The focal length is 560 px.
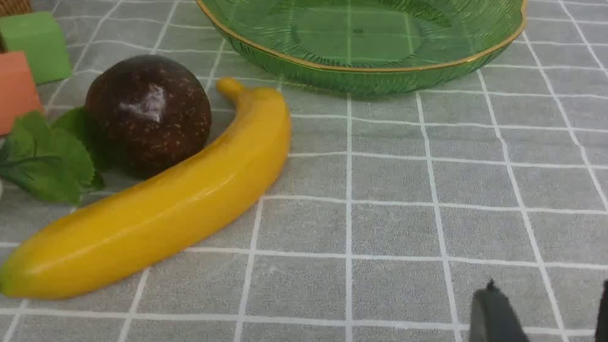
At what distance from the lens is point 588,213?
0.302m

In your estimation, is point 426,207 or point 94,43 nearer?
point 426,207

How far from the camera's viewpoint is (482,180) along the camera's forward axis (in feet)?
1.059

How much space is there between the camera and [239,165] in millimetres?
284

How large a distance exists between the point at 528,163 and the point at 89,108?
0.253 m

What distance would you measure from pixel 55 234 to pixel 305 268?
0.114 meters

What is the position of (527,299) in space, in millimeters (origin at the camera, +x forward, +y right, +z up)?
(259, 106, -61)

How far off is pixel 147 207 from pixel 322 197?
95 mm

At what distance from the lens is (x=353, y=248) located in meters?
0.283

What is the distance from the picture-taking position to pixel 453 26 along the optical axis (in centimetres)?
47.1

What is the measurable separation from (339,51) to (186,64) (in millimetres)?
117

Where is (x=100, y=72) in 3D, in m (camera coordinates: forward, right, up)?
(0.409, -0.144, 0.070)

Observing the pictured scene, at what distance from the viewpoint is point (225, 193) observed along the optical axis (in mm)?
276

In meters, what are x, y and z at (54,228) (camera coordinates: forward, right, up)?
(0.258, -0.112, -0.026)

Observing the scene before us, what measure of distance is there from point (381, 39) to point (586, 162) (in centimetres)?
19.3

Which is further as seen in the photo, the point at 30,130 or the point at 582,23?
the point at 582,23

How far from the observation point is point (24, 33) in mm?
380

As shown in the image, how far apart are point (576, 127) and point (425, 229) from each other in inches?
5.84

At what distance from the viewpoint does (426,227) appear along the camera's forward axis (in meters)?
0.295

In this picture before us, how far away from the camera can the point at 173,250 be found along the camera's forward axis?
0.889 ft

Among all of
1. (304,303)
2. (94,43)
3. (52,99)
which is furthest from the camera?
(94,43)

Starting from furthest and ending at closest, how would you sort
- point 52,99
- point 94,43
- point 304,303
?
point 94,43
point 52,99
point 304,303

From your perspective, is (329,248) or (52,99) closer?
(329,248)
